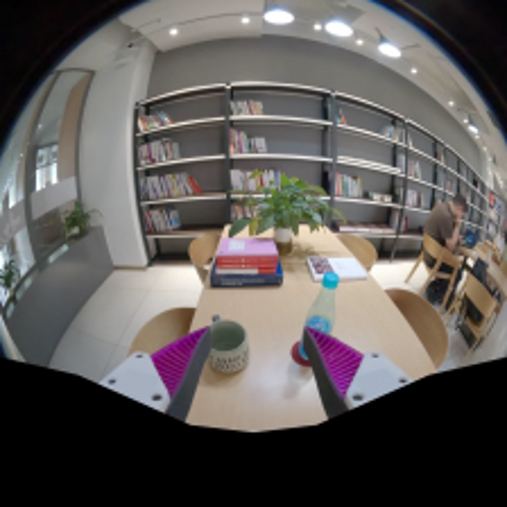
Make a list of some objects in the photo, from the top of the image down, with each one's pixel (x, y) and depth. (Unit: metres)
- black metal bookshelf: [322, 132], 1.901 m
- green potted plant: [281, 209], 0.786 m
- book: [256, 250], 0.700 m
- wooden chair: [365, 252], 1.090 m
- wooden chair: [202, 252], 1.134 m
- book: [345, 268], 0.771 m
- book: [216, 279], 0.680 m
- clear plastic bottle: [322, 313], 0.352 m
- wooden chair: [166, 327], 0.586 m
- grey ceramic mug: [229, 351], 0.350 m

